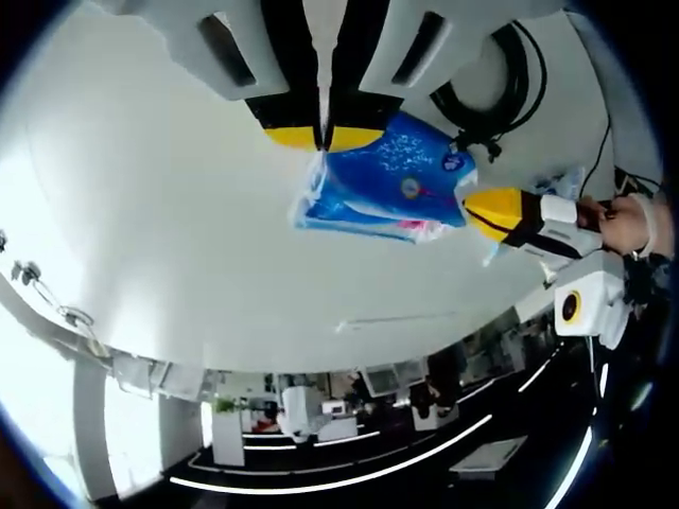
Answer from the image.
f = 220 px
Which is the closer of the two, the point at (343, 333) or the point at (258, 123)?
The point at (258, 123)
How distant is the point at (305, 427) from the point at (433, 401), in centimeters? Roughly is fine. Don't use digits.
One hundred ninety-five centimetres
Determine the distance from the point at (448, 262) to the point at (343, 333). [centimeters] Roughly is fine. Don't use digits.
Twenty-six centimetres
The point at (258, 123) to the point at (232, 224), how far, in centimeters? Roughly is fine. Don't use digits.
Nine centimetres
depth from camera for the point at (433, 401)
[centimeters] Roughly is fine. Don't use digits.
Two hundred forty-nine centimetres
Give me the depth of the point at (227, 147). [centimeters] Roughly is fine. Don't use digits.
Thirteen centimetres
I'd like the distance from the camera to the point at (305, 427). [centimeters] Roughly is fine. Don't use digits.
One hundred eighty-one centimetres
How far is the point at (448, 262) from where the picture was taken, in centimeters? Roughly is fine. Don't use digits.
Twenty-eight centimetres
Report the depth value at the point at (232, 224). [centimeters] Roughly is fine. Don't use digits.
Eighteen centimetres
